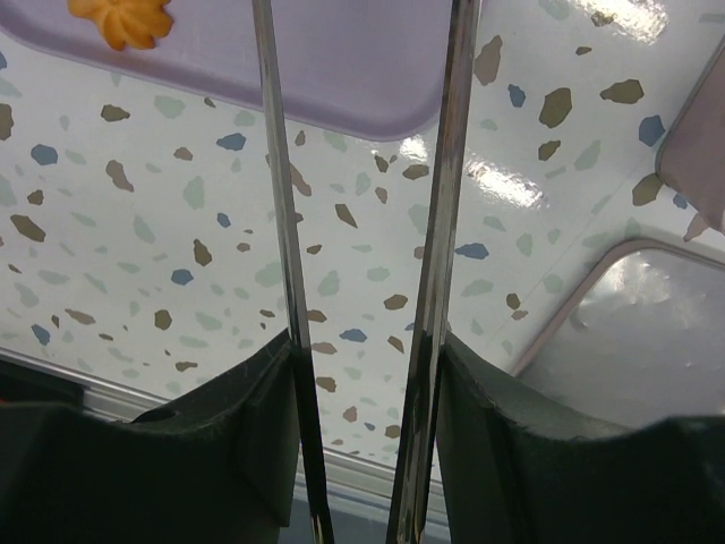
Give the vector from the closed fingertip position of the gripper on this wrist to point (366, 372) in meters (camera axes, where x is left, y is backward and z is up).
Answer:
(0.002, -0.185, -0.052)

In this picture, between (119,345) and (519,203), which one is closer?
(519,203)

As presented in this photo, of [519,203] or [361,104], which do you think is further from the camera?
[519,203]

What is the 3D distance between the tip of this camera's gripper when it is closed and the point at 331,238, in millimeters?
127

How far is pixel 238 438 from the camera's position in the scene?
7.1 centimetres

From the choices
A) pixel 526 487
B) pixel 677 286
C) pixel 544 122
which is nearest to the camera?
pixel 526 487

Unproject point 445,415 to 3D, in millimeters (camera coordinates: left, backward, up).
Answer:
(-20, -117, -36)

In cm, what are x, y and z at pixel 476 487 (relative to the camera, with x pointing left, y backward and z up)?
(-2.0, -8.6, -4.0)

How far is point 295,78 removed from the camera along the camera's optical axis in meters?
0.21

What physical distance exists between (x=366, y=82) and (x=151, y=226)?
15.6 cm

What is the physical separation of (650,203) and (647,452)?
0.24 m

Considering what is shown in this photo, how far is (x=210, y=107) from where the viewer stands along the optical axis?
0.23 meters

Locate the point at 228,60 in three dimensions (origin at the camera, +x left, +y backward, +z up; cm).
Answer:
(6.8, -20.9, 10.3)

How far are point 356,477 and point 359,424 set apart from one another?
7.9 centimetres

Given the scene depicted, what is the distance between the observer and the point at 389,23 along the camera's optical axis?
196mm

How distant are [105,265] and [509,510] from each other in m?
0.30

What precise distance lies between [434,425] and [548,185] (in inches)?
6.42

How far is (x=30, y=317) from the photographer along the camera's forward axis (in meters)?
0.32

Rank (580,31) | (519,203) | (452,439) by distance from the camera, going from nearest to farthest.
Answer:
(452,439)
(580,31)
(519,203)

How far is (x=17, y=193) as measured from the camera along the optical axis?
26.1 centimetres

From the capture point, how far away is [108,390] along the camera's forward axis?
36.3cm

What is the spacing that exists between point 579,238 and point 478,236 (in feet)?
0.19

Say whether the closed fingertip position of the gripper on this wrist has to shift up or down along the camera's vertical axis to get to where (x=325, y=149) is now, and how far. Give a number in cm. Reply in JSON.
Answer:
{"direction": "up", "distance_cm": 8.6}

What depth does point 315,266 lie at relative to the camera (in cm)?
28.0

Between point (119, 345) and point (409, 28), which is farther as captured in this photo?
point (119, 345)

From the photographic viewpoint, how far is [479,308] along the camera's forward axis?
29.1cm

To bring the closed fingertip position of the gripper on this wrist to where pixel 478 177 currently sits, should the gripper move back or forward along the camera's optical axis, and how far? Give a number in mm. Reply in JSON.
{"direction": "forward", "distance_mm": 89}
